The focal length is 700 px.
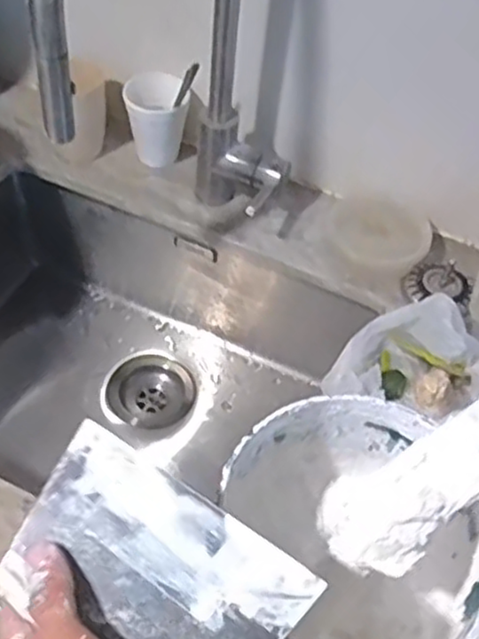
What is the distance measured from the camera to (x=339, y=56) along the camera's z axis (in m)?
0.79

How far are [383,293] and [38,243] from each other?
0.51m

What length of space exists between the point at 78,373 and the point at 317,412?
0.55m

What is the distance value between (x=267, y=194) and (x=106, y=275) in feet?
1.01

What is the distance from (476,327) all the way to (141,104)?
0.47 m

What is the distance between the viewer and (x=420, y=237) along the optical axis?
0.78 metres

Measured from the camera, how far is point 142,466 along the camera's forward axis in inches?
13.76

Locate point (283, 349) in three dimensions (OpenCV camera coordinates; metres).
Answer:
(0.059, 0.040, 0.950)

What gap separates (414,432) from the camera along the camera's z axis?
0.45 m

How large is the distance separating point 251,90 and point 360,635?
0.61 m

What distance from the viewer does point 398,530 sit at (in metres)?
0.38

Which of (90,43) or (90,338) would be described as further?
(90,338)

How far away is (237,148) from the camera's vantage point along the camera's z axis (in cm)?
79.5

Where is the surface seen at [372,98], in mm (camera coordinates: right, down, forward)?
(151, -249, 815)

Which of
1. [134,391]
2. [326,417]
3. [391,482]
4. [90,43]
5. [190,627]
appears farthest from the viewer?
[134,391]

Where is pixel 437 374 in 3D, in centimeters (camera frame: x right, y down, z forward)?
(18.7, 5.2, 67.1)

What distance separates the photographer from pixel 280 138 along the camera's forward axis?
0.87 meters

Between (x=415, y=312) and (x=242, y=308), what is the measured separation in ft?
0.92

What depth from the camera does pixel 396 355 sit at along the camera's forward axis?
0.71 m

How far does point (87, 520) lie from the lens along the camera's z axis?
0.34 m

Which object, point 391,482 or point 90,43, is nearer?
point 391,482

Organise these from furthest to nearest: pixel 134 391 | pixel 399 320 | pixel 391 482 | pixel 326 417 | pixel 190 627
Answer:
pixel 134 391 > pixel 399 320 > pixel 326 417 > pixel 391 482 > pixel 190 627

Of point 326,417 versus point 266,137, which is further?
point 266,137
